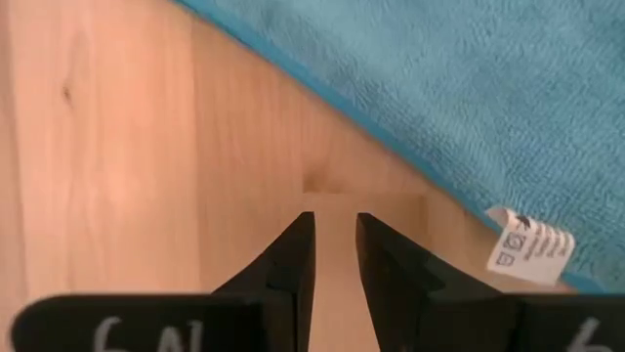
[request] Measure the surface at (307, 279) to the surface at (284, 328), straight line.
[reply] 0.9 inches
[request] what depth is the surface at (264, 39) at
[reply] 4.9 inches
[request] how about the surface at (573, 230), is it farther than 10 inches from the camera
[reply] No
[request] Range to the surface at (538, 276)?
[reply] 4.2 inches
